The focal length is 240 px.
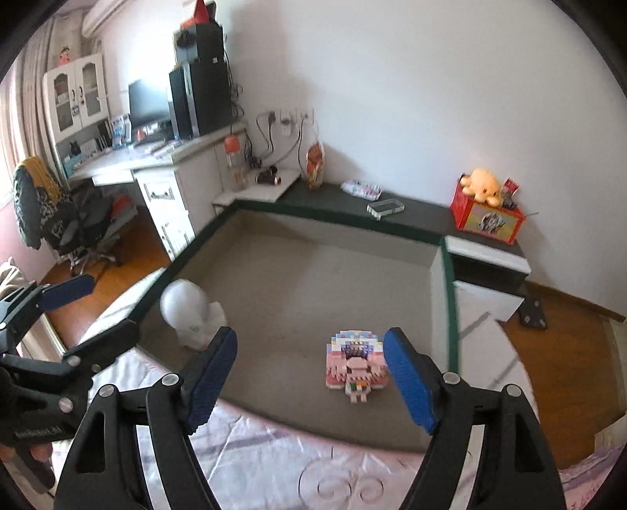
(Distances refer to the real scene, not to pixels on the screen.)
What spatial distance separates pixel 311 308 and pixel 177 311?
0.13m

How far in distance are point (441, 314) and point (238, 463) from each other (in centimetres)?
22.3

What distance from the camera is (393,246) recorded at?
0.28m

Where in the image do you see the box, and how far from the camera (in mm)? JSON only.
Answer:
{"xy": [449, 298], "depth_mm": 194}

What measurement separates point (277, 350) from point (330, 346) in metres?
0.05

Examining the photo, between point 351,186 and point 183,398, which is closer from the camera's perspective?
point 183,398

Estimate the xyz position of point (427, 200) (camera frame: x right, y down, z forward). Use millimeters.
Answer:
(587, -336, 1062)

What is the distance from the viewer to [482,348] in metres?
0.20

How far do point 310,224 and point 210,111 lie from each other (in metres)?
0.95

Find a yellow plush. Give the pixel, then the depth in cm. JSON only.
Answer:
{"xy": [482, 187], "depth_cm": 74.8}

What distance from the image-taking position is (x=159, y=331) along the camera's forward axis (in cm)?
20.7

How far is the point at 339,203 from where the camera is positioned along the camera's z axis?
3.305 feet

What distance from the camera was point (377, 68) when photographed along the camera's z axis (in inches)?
28.44

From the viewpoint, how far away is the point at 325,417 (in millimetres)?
166

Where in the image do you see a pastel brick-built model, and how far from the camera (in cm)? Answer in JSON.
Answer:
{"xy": [355, 367], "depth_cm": 17.5}

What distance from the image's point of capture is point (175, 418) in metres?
0.05

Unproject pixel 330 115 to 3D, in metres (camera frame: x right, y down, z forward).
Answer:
(0.098, -0.694, 0.940)

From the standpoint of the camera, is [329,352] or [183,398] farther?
[329,352]

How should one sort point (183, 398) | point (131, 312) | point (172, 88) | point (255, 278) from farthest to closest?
point (172, 88), point (255, 278), point (131, 312), point (183, 398)

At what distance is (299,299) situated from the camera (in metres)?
0.26
